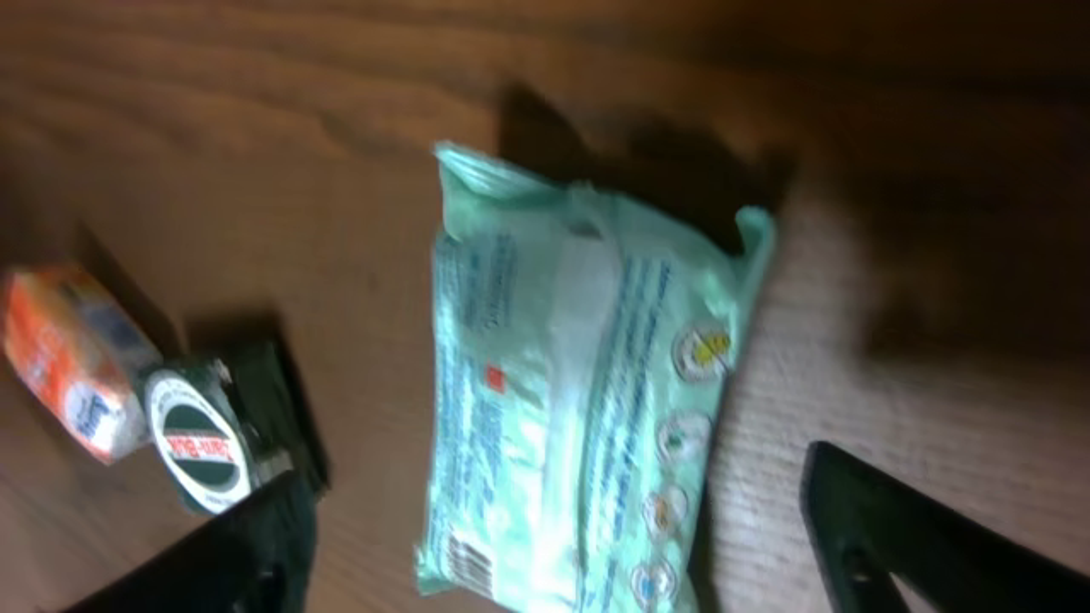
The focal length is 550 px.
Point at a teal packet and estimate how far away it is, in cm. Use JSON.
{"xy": [596, 300], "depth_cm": 10.1}
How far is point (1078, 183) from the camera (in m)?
0.09
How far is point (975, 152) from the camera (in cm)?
9.2
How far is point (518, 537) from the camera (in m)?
0.12
